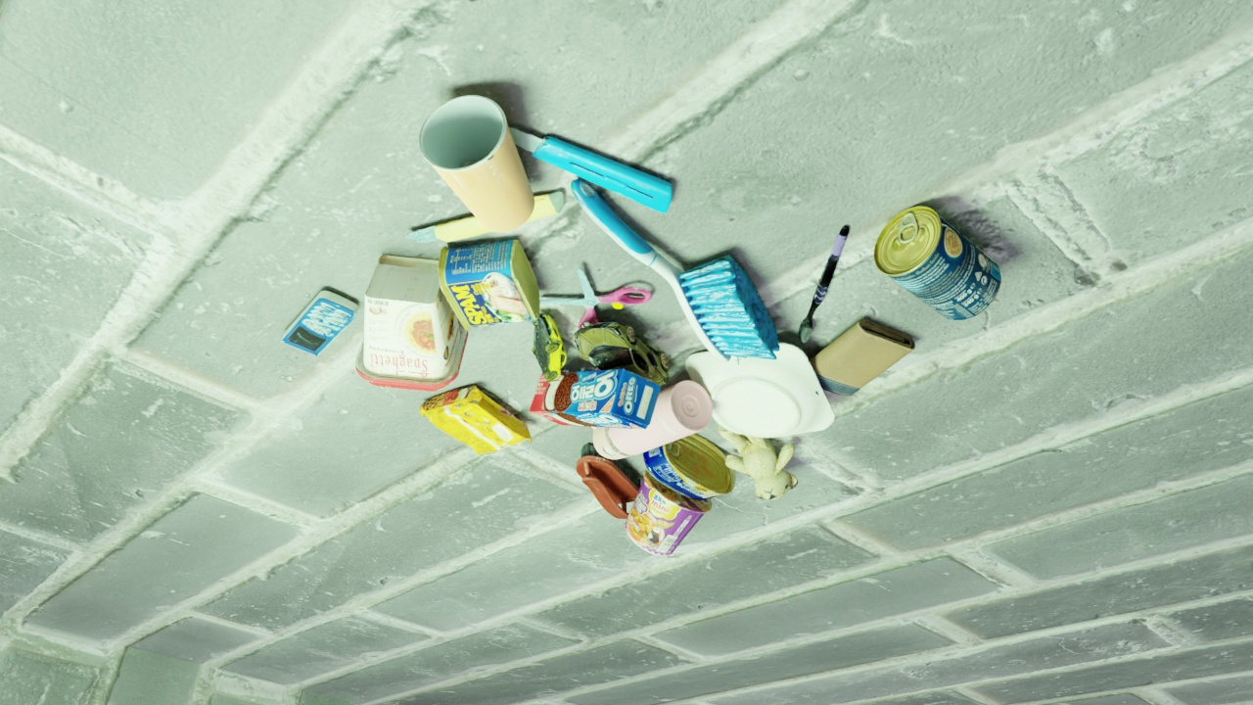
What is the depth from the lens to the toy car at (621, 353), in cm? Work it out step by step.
Edge pixels: (575, 337), (668, 361)
Real size parallel to the image plane ≈ 11.6 cm
Apparent size = √((668 − 575)² + (361 − 337)²) = 96 px
Focal length ≈ 900 px
Distance from the camera = focal length × real size / apparent size = 900 × 11.6 / 96 = 108.8 cm
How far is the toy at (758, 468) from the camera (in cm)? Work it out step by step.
Edge pixels: (725, 456), (793, 456)
Real size parallel to the image plane ≈ 9.4 cm
Apparent size = 793 − 725 = 68 px
Distance from the camera = focal length × real size / apparent size = 900 × 9.4 / 68 = 124.4 cm
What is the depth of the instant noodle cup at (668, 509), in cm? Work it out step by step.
Edge pixels: (642, 476), (710, 509)
Real size parallel to the image plane ≈ 11.1 cm
Apparent size = √((710 − 642)² + (509 − 476)²) = 76 px
Distance from the camera = focal length × real size / apparent size = 900 × 11.1 / 76 = 131.4 cm
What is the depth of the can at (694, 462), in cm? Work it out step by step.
Edge pixels: (646, 469), (730, 469)
Real size parallel to the image plane ≈ 12.0 cm
Apparent size = 730 − 646 = 84 px
Distance from the camera = focal length × real size / apparent size = 900 × 12.0 / 84 = 128.6 cm
